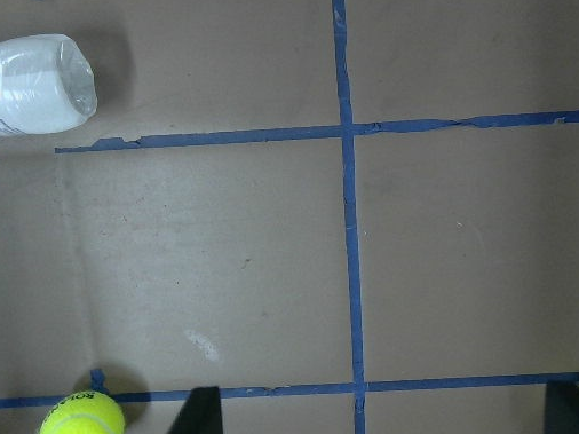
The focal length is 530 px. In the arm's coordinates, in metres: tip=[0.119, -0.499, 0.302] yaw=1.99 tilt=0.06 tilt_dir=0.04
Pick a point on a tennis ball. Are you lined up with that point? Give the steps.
Tennis ball: pixel (81, 431)
Going straight down, the gripper lands at: (362, 220)
Gap right in the picture ≈ -0.239 m
Gap up in the picture ≈ -0.167 m
Picture right, in the arm's axes = (cos(yaw), sin(yaw)) = (cos(1.99), sin(1.99)) = (-0.407, 0.913)
Picture up, in the arm's axes = (-sin(yaw), cos(yaw)) = (-0.913, -0.407)
Move = gap right × picture right + gap up × picture up = -0.239 × (-0.407, 0.913) + (-0.167) × (-0.913, -0.407) = (0.250, -0.150) m
Goal = tip + move = (0.119, -0.499) + (0.250, -0.150) = (0.369, -0.649) m
Length of the move = √(0.250² + (-0.150)²) = 0.292 m
Lined up (within 0.02 m)? 0.292 ≥ 0.02, so no
